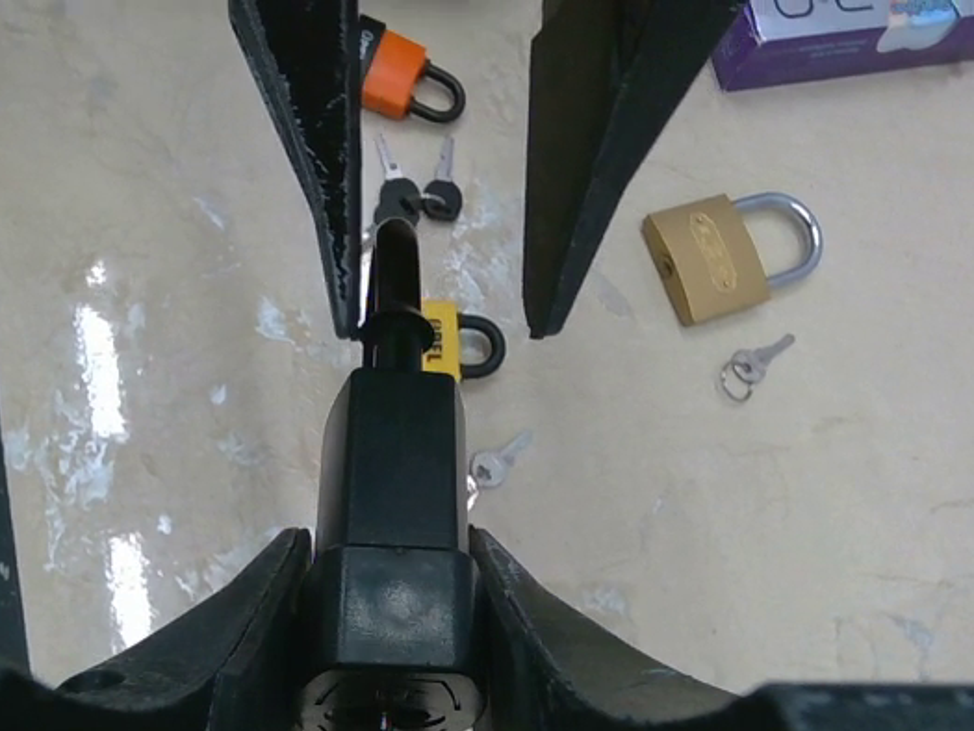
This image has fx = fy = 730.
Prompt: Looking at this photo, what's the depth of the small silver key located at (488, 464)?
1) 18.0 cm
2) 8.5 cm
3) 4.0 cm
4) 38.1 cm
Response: 4) 38.1 cm

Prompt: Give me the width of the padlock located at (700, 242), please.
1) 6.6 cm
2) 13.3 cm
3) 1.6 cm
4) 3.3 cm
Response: 1) 6.6 cm

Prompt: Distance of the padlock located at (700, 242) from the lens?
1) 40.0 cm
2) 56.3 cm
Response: 1) 40.0 cm

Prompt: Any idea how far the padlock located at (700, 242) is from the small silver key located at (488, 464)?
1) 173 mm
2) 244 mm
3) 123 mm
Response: 1) 173 mm

